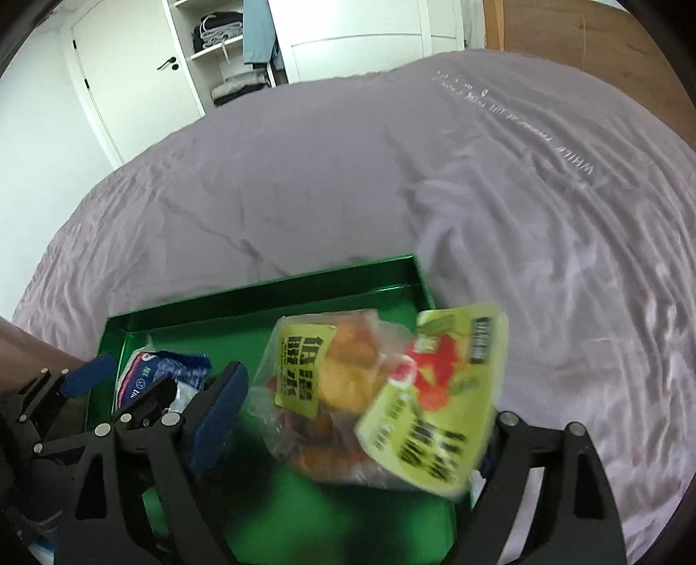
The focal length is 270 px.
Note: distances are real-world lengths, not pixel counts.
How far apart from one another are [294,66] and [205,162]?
964mm

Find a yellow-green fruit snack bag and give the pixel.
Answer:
(392, 391)

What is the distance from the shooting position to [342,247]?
0.675 feet

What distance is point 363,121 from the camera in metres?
0.354

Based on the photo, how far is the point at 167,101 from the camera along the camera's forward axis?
4.022 ft

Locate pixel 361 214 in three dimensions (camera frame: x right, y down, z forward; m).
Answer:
(0.019, -0.066, 0.221)

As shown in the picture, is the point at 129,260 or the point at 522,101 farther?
the point at 522,101

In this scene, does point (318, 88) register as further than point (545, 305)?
Yes

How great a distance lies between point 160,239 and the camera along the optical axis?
0.899 feet

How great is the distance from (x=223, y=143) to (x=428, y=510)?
58.5 cm

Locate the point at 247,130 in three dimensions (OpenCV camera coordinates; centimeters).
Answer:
(-18.0, -31.7, 43.5)

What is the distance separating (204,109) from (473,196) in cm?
138.5

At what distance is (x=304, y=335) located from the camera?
0.108 m

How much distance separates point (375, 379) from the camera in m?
0.090

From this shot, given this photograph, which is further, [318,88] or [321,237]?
[318,88]

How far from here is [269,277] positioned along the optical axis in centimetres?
20.5

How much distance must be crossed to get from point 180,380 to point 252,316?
2.97 inches

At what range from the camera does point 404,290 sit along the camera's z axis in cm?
18.6
